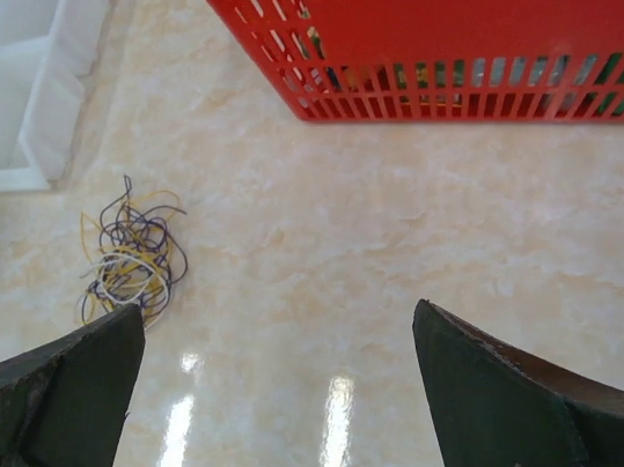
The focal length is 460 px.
Along the camera's viewing axis, point (268, 388) is 42.2 centimetres out.
By my estimate, point (542, 278) is 40.0 centimetres from the camera.
The range from the camera to point (357, 356) is 41.4 centimetres.
In terms of distance to the camera, between point (530, 251) and point (63, 281) the larger belongs to point (63, 281).
In the real scene, point (331, 65) and point (63, 281) are separated by 39.6 centimetres, point to point.
